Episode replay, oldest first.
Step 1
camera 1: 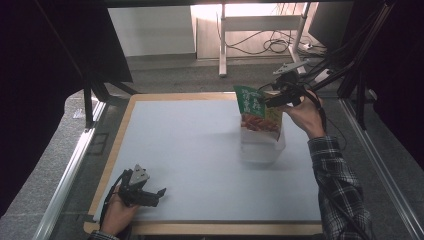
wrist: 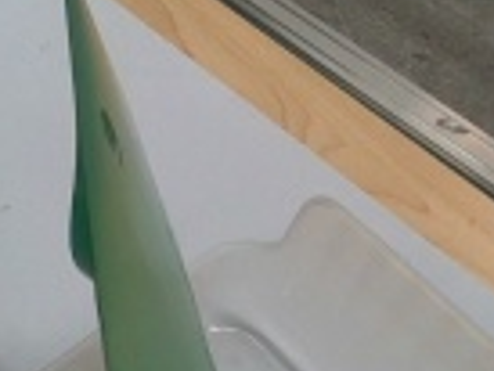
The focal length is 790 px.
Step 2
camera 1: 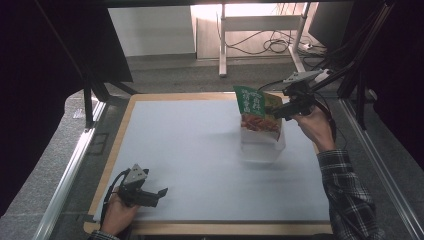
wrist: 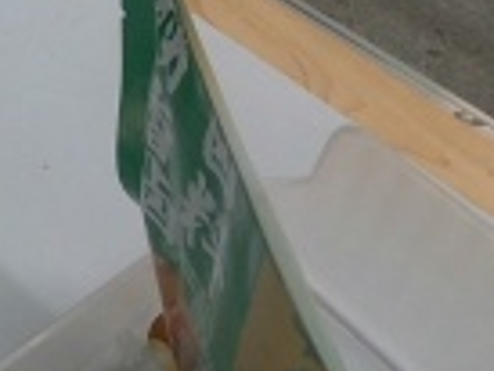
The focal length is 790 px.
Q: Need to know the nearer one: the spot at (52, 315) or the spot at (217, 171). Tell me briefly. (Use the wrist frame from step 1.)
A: The nearer one is the spot at (52, 315).
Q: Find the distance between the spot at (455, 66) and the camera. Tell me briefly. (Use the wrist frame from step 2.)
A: Maybe 139.9cm.
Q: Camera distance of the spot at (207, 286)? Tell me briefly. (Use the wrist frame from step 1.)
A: That's 30.6cm.
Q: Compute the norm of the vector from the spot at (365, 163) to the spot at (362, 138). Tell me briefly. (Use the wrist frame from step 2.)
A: Roughly 1.1cm in a straight line.
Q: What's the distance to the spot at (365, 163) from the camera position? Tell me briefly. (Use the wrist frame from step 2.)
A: Somewhere near 28.7cm.
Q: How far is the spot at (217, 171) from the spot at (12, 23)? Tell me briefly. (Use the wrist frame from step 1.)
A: My estimate is 14.0cm.
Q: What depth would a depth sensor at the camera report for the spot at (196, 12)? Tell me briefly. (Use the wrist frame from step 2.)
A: Looks like 47.1cm.
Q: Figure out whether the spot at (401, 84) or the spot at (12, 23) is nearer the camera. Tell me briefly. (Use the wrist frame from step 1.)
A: It's the spot at (12, 23).
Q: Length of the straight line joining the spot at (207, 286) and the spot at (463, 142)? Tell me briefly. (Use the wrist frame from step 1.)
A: I'd say 105.4cm.
